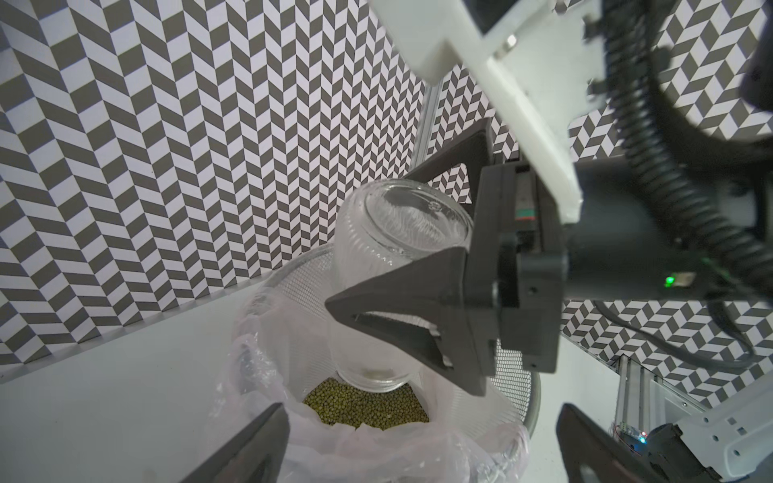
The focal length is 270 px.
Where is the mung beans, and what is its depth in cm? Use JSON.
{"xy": [368, 407], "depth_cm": 35.9}
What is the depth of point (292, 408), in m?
0.16
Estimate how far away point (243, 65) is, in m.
0.39
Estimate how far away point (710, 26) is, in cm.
41.7
